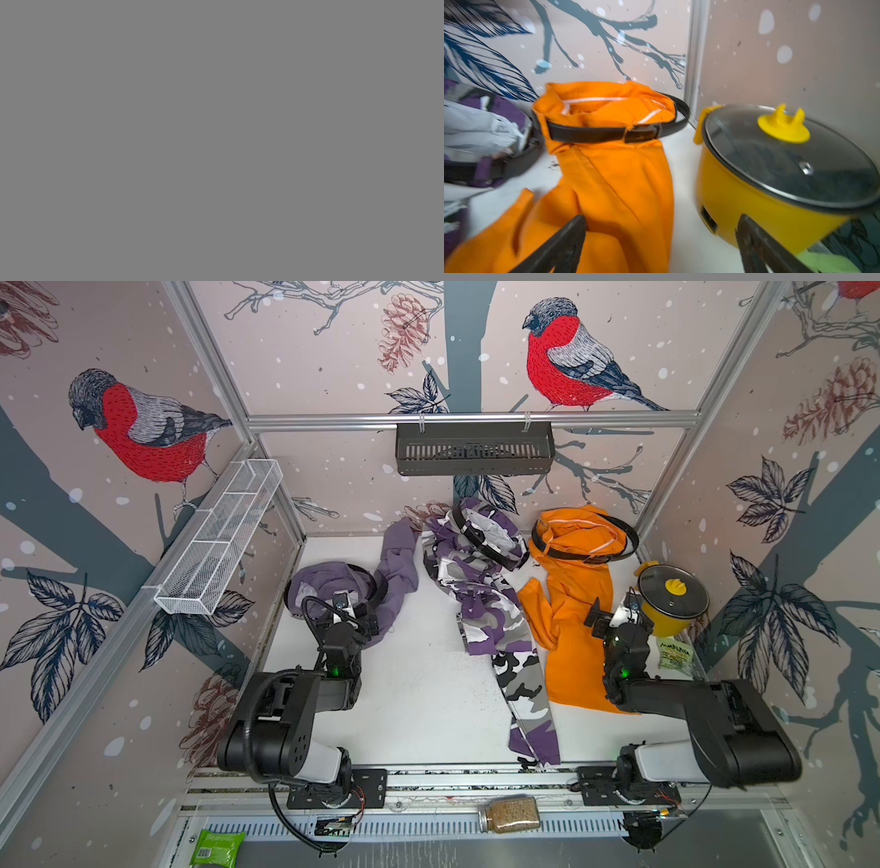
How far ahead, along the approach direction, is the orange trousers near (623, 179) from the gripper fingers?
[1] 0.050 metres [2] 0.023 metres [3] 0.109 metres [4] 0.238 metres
3
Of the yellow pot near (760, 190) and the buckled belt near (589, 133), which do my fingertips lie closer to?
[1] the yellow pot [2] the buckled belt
1
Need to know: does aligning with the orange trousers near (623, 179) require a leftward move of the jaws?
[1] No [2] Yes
2
